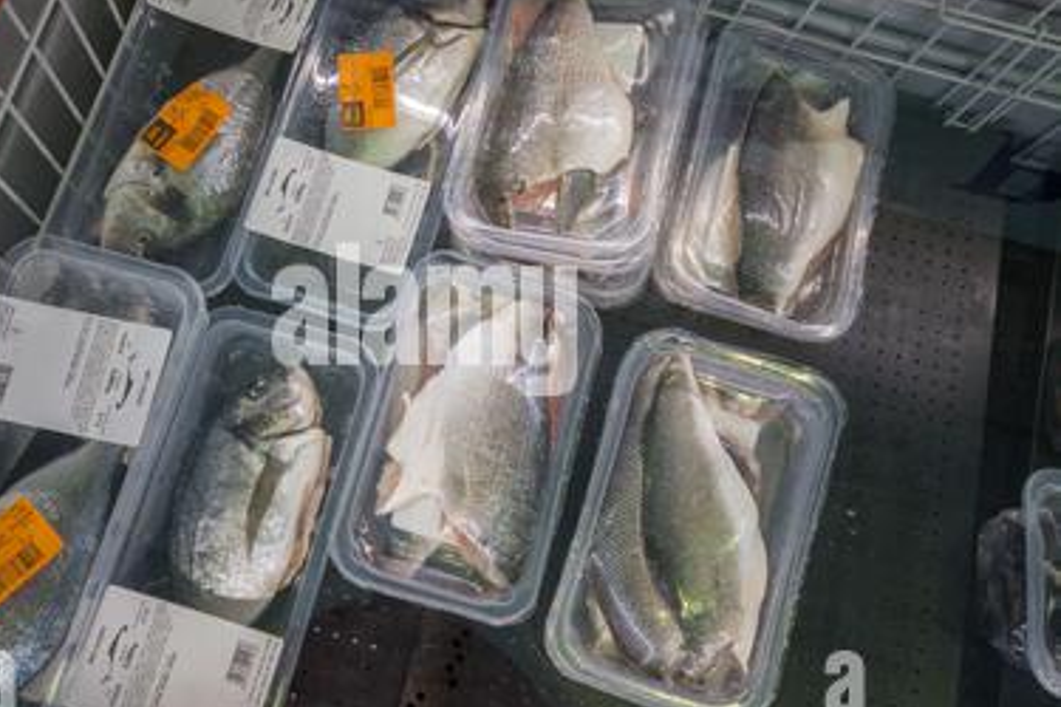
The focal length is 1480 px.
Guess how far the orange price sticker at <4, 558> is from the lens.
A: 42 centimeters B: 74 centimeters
B
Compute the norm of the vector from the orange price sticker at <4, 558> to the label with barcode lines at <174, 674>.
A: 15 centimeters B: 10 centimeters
B
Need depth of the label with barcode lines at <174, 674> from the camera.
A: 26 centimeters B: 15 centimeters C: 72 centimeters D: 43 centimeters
C
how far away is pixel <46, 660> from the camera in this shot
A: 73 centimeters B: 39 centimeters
A
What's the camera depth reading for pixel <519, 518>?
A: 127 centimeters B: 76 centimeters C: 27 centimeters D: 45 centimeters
B
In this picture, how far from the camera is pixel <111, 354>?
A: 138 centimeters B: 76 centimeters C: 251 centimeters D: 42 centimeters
B
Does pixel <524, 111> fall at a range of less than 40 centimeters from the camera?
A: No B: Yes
A
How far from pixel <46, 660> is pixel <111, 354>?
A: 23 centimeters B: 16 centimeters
B
